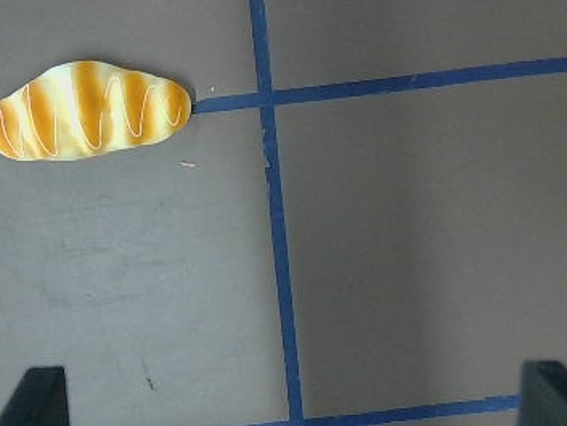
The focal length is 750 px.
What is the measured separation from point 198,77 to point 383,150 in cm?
13.5

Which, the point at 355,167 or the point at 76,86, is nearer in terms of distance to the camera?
the point at 76,86

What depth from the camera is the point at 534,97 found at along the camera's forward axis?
0.519 meters

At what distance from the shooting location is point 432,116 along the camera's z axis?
1.699 feet

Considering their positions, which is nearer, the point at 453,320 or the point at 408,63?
the point at 408,63

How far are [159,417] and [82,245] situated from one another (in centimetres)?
13.9

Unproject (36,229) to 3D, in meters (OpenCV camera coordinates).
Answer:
(-0.172, 0.011, 0.515)

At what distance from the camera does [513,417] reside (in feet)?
1.851

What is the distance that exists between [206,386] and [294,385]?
0.064 m

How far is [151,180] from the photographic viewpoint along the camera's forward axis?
514 millimetres

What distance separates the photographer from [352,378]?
551 millimetres

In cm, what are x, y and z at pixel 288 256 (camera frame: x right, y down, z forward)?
(0.3, 3.0, 53.0)

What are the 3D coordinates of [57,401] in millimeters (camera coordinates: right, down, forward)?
(-40, 34, 133)

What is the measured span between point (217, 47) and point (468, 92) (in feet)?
0.565

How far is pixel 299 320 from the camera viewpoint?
540mm

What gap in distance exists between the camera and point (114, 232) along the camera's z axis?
20.43 inches

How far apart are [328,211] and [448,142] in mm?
95

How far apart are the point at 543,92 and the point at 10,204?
1.224ft

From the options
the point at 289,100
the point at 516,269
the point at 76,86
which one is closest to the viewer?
the point at 76,86

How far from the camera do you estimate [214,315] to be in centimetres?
53.6

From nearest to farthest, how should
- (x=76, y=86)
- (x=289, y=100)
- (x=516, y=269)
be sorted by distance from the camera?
(x=76, y=86) → (x=289, y=100) → (x=516, y=269)

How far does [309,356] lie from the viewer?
546 mm

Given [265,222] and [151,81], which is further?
[265,222]
